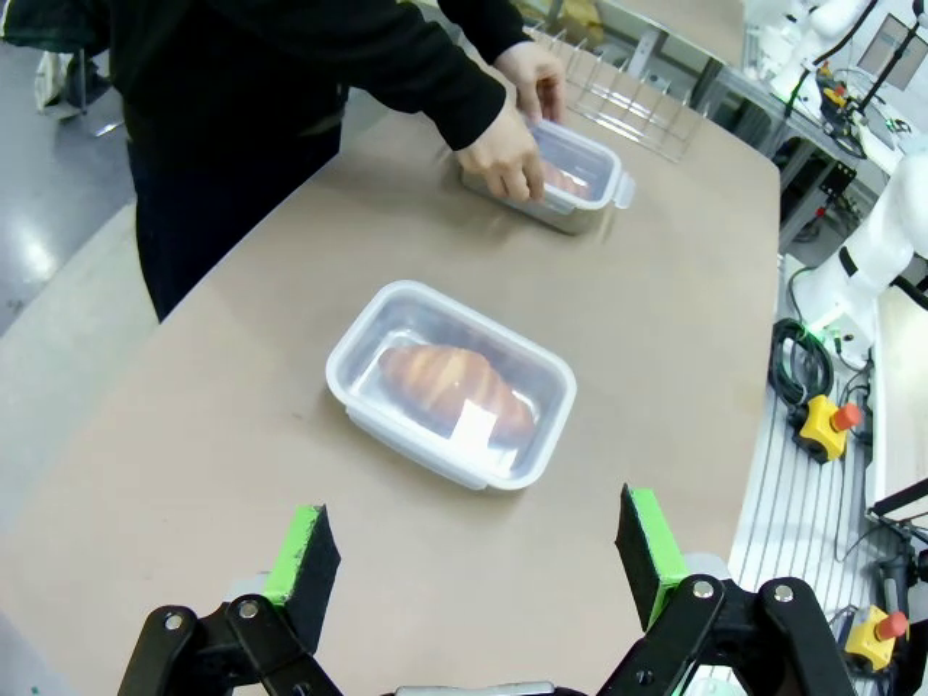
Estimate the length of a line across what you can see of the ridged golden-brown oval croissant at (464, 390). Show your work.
Physical span ~ 12.8 cm
Opposite edges: (382, 374), (523, 403)
Apparent span = sqrt((523 - 382)**2 + (403 - 374)**2) = 144 px
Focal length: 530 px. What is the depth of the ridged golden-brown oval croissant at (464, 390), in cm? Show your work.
Distance from the camera = focal length * physical span / apparent span = 530 * 12.8 / 144 = 47.1 cm
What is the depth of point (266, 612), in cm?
9.0
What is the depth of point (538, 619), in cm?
39.6
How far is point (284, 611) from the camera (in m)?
0.096
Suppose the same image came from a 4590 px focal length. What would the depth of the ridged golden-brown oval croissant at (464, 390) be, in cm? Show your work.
Distance from the camera = focal length * physical span / apparent span = 4590 * 12.8 / 144 = 408.0 cm
